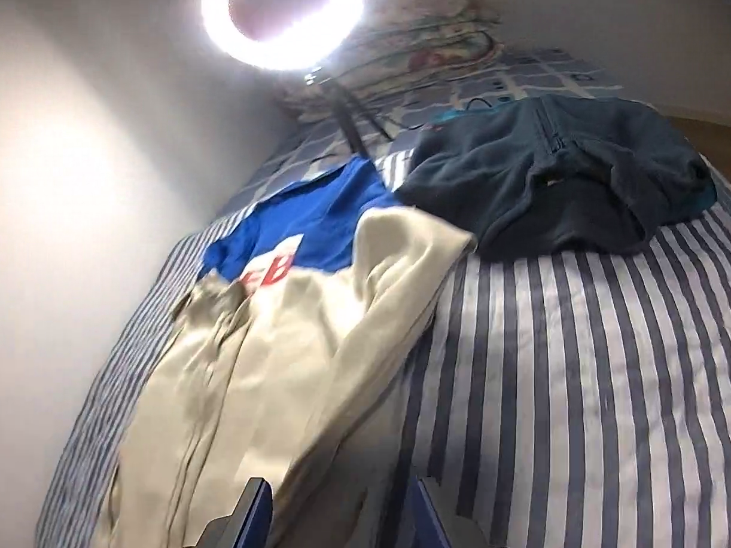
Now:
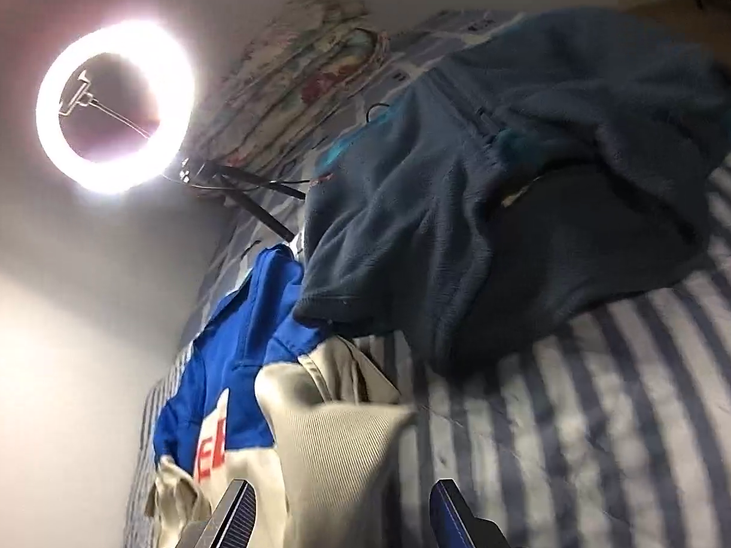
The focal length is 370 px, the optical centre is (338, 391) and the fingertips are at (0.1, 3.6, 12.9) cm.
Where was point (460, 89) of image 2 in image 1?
[549, 118]
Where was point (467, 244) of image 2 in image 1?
[520, 193]
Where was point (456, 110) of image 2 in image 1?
[540, 128]
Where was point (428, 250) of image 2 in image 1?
[497, 188]
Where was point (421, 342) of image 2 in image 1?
[475, 231]
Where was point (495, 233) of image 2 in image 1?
[537, 194]
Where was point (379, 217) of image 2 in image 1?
[471, 162]
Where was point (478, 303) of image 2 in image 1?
[514, 223]
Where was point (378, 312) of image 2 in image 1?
[452, 210]
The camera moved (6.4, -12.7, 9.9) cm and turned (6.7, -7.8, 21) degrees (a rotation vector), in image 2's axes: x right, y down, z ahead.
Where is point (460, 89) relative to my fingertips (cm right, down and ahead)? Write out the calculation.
Match in image 1: (549, 118)
Lens distortion: too large to triangulate
Depth by eye ≈ 18.1 cm
Right of the camera ≈ 8.5 cm
Down from the camera ≈ -21.0 cm
From the fingertips = (right, down, depth) - fingertips = (8.5, -21.0, 18.1) - (0.1, 3.6, 12.9) = (8.4, -24.6, 5.2) cm
Between the fingers? no
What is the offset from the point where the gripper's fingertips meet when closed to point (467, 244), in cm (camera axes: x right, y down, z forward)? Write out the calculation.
Match in image 1: (520, 193)
Lens distortion: too large to triangulate
Depth by eye ≈ 17.6 cm
Right of the camera ≈ 6.8 cm
Down from the camera ≈ -7.8 cm
From the fingertips = (right, down, depth) - fingertips = (6.8, -7.8, 17.6) - (0.1, 3.6, 12.9) = (6.7, -11.4, 4.7) cm
Between the fingers? no
